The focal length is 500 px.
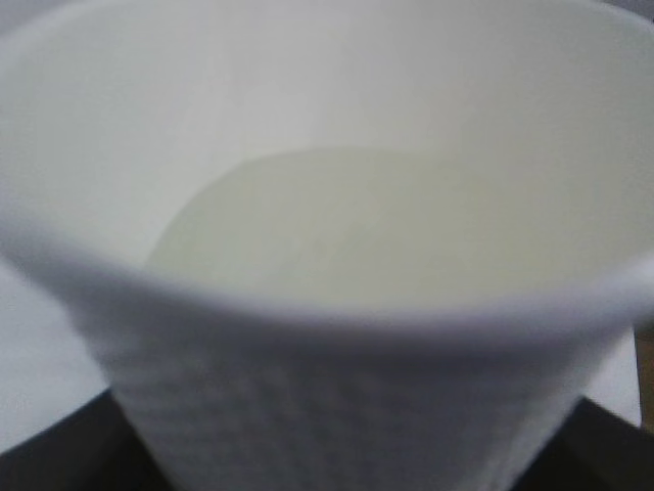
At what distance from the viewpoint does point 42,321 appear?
0.334m

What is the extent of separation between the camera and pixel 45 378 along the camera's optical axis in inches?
11.71

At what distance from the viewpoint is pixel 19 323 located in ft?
1.083

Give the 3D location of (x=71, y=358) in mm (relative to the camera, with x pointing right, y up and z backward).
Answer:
(-160, -78, -312)

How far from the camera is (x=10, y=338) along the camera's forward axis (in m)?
0.319

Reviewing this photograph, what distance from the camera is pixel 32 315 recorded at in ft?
1.106

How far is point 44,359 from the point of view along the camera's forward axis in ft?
1.013

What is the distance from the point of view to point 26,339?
12.60 inches

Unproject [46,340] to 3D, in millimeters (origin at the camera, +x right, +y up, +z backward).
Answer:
(-180, -69, -321)

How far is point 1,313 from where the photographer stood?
0.335 meters

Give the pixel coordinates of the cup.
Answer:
[336,408]
